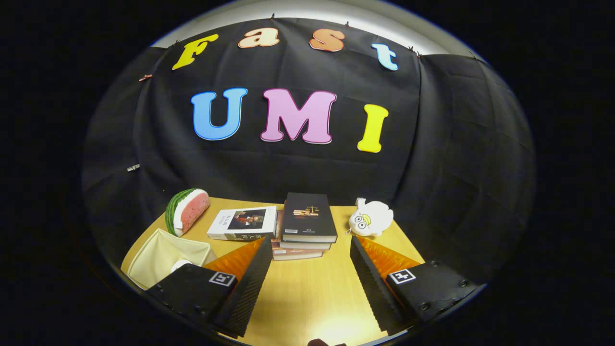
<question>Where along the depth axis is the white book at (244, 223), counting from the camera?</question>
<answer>Depth: 50.3 cm.</answer>
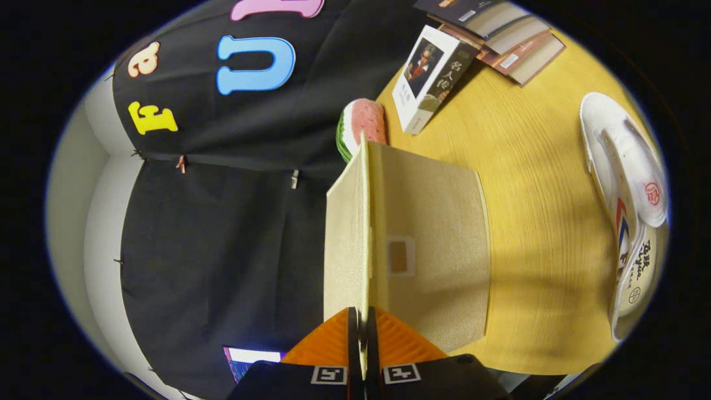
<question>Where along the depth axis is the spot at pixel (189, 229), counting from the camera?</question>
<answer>Depth: 86.5 cm.</answer>
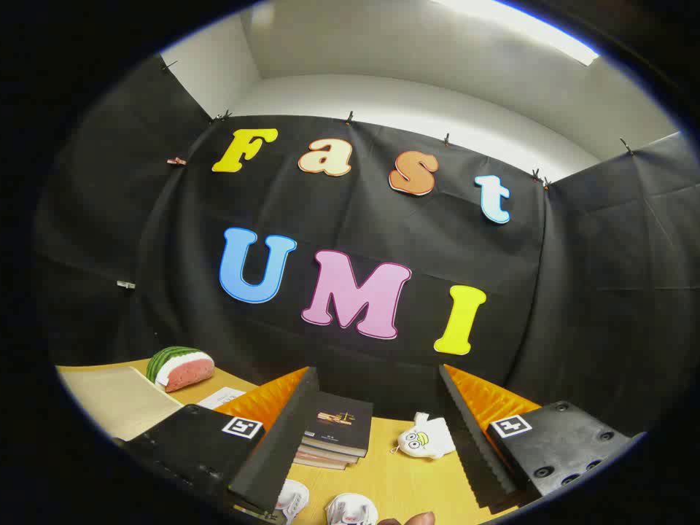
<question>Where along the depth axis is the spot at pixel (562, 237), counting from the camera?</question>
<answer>Depth: 73.6 cm.</answer>
